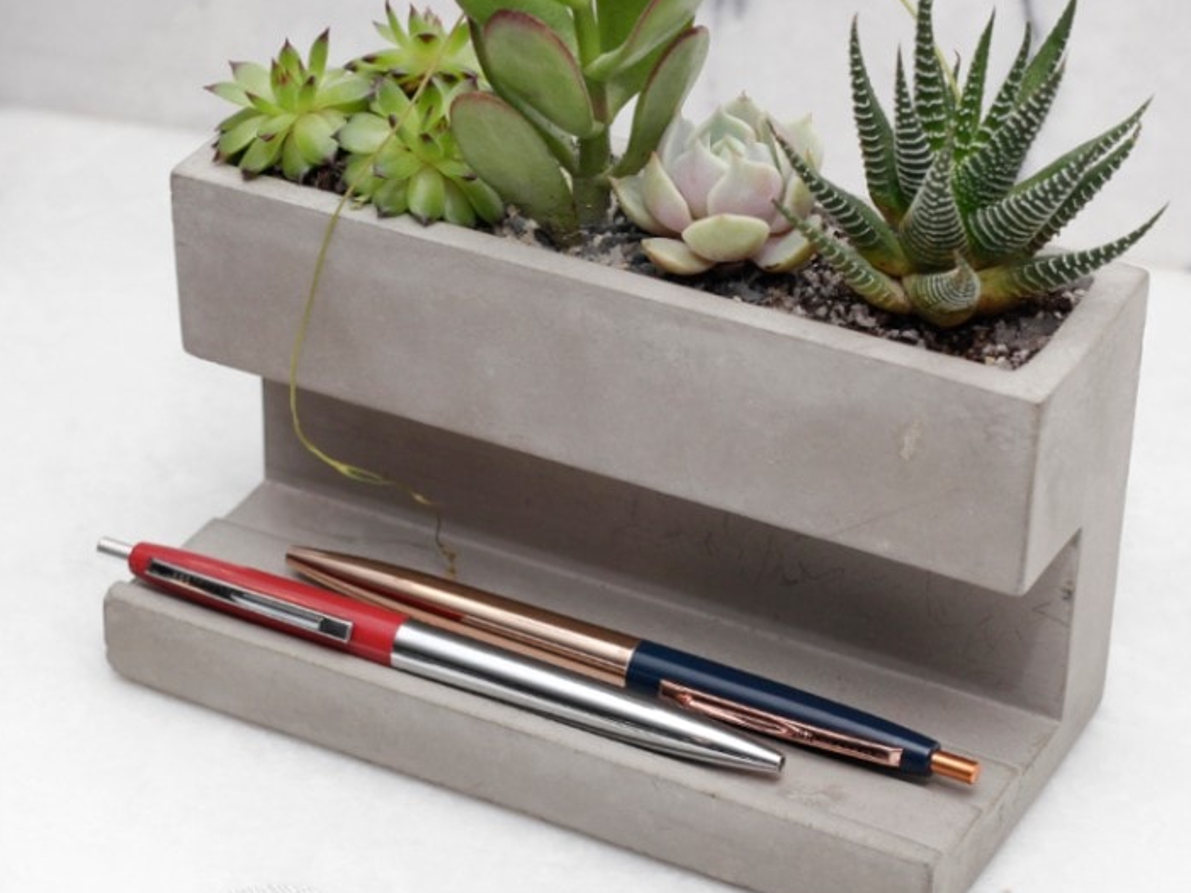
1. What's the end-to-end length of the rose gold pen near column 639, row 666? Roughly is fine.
5 inches
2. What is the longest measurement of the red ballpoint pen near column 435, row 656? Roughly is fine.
5 inches
